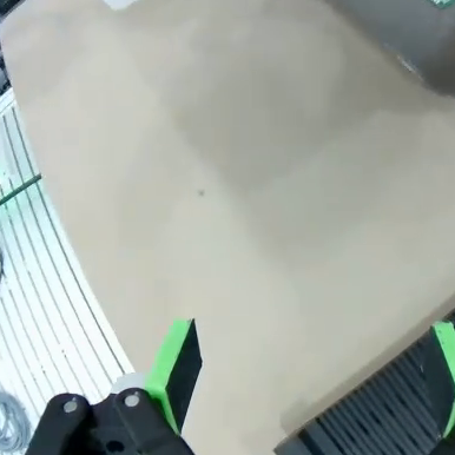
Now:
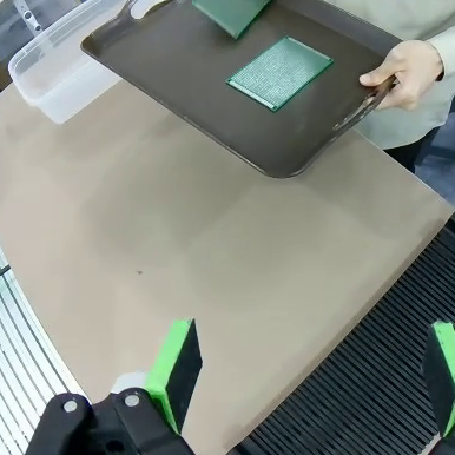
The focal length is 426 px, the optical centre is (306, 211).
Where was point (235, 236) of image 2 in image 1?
[328, 160]
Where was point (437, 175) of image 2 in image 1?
out of view
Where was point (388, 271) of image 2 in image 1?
out of view
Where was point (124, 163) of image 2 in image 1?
[193, 58]
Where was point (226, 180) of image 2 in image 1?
[322, 90]
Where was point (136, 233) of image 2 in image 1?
[200, 144]
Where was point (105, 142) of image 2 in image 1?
[171, 32]
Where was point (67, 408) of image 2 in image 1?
on the gripper
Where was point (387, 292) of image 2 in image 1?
out of view
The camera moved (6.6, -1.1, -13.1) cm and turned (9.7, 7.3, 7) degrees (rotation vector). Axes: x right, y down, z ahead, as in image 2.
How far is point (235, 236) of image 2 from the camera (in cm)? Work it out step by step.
Same point in image 1: (328, 160)
Lens distortion: small
Corrected for the turn = (328, 160) rotated by (-9.7, -7.3, -7) degrees = (272, 233)
Shift in x = 272 - 235 = 37 px
Pixels from centre = 272 - 306 = -34 px
Depth = (focal length × move right - pixels from centre × move ahead) / shift = (426 × 6.6 - (-34) × (-13.1)) / 37 = (2811.6 - 445.4) / 37 = 2366.2 / 37 = 64.0 cm
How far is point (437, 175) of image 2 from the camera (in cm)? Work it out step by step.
Same point in image 1: out of view, so can't triangulate
Depth ≈ 169.3 cm
